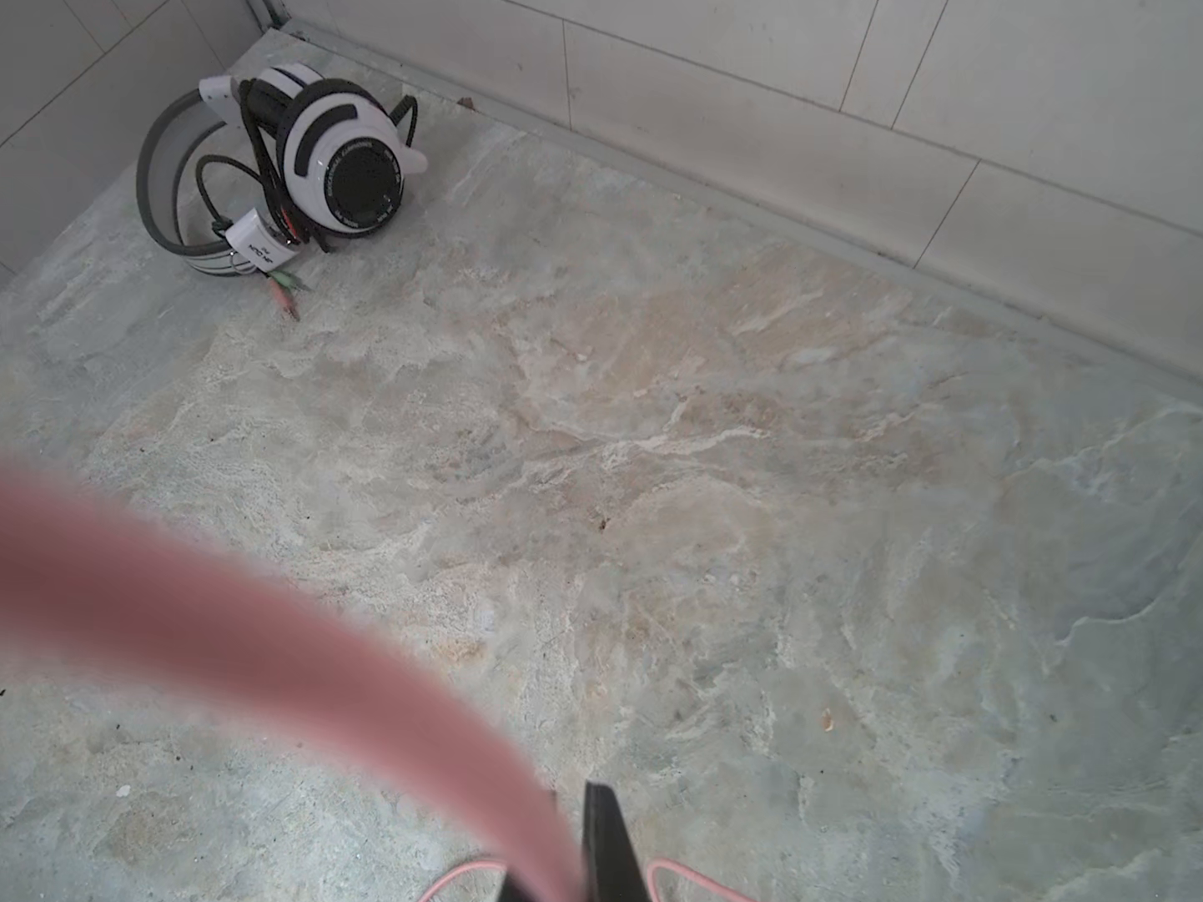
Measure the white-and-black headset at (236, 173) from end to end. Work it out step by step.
Physical size ~ 24.6 cm
Edges: (137, 191), (410, 144)
Apparent size = sqrt((410 - 137)**2 + (191 - 144)**2) = 277 px
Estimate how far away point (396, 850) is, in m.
0.335
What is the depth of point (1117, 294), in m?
0.388
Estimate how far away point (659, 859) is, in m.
0.320
